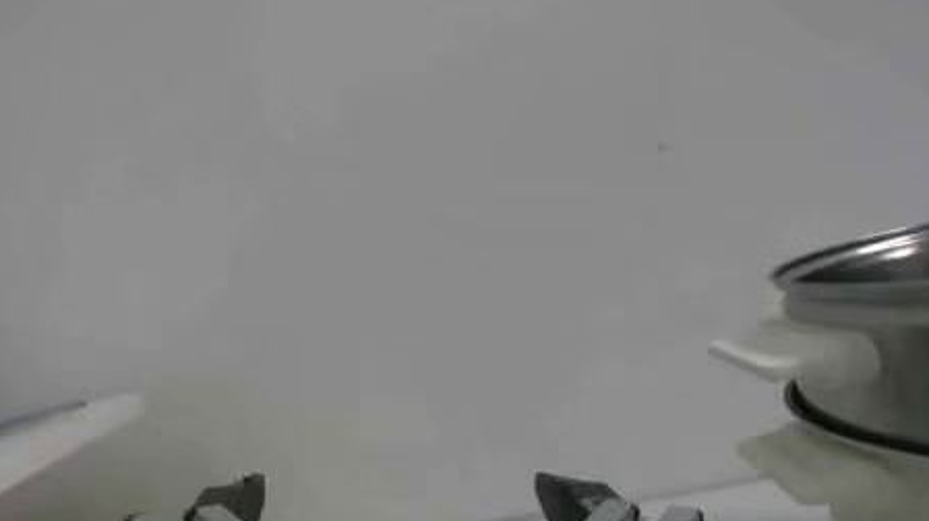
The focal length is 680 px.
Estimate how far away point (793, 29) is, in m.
0.591
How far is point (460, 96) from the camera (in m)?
0.629
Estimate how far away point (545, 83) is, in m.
0.620
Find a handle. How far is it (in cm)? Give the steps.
Position in the image: (789, 350)
Endpoints: (712, 344), (877, 359)
Size in the image = √((877 − 712)² + (359 − 344)²) = 166 px
Physical size ≈ 7.7 cm
Distance from the camera = focal length × physical size ÷ size in the image = 680 × 7.7 ÷ 166 = 31.5 cm
